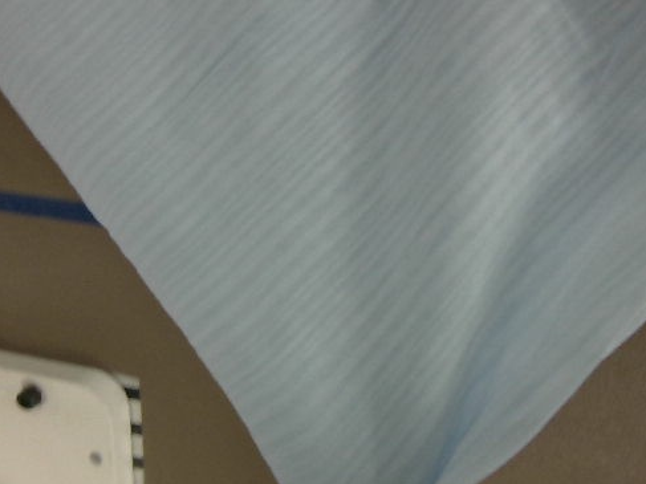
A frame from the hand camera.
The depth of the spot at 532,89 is 21cm.
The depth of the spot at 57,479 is 33cm.
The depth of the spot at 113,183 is 23cm.
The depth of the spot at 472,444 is 18cm.
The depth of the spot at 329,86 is 23cm.
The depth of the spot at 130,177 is 23cm.
